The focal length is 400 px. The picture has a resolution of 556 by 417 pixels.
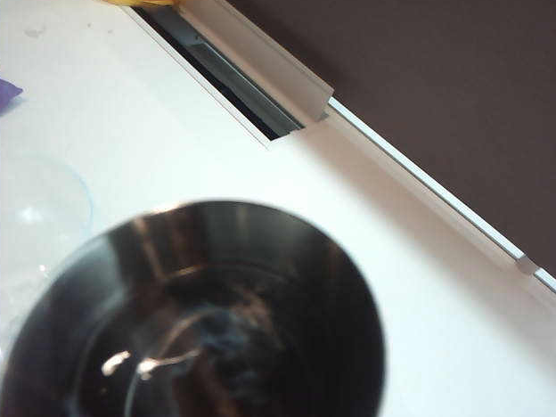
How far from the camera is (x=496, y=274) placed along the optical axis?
462 mm

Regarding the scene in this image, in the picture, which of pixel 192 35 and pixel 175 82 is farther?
pixel 192 35

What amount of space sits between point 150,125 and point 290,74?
0.690 ft

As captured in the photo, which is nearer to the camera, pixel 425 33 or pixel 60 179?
pixel 60 179

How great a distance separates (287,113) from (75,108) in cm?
26.3

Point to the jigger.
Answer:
(208, 323)

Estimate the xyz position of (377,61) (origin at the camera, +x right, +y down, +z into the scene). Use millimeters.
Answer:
(122, -181, 497)

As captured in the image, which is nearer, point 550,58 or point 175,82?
point 550,58

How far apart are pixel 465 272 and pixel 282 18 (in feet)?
1.380

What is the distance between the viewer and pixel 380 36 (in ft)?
1.574

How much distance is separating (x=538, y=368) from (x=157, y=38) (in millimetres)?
631

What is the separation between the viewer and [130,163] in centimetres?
43.6

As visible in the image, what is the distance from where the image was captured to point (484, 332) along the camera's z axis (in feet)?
1.336

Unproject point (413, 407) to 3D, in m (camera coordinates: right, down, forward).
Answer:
(0.114, 0.167, 0.341)

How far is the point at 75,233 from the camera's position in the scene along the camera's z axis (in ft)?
1.209

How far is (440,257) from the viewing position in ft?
1.509

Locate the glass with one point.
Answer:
[46,217]

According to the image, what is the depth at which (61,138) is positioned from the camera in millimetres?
435

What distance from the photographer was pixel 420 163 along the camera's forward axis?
1.690ft
